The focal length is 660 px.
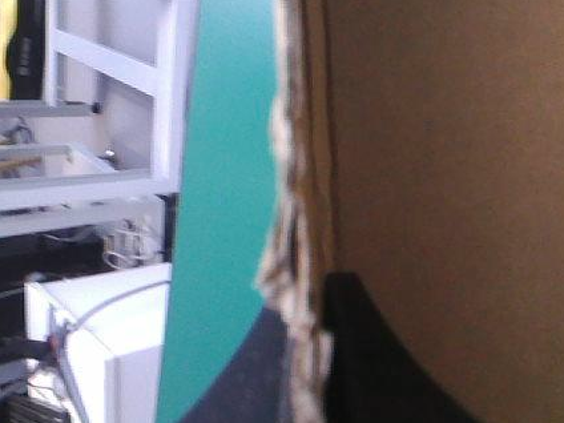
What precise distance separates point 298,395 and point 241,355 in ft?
0.038

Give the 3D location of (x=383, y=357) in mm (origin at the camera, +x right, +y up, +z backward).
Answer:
(13, -19, -89)

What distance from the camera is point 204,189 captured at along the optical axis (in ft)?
1.762

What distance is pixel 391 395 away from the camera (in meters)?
0.080

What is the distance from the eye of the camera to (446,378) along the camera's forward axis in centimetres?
18.7

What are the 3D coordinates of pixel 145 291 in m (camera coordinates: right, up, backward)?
(-0.313, -0.183, -1.560)

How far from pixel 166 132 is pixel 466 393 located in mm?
1629

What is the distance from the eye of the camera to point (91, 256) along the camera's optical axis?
8.776 ft

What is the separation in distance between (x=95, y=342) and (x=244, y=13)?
1031 mm

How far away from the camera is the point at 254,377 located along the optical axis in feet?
0.280

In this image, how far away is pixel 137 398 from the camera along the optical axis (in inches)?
54.23

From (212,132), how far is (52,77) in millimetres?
2381

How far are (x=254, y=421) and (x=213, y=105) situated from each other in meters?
0.448

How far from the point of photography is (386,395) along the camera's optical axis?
0.261 ft

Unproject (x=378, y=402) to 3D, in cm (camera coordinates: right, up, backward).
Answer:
(1.1, -2.2, -7.8)

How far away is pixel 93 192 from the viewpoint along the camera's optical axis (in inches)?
60.50

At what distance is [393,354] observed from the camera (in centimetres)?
9.0
